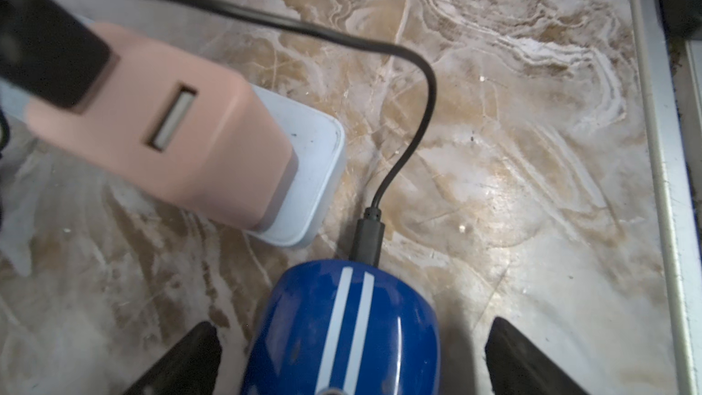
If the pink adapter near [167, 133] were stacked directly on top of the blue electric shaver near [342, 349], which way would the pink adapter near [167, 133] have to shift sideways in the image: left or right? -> right
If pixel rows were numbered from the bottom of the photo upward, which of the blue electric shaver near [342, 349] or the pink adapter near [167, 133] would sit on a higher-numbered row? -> the pink adapter
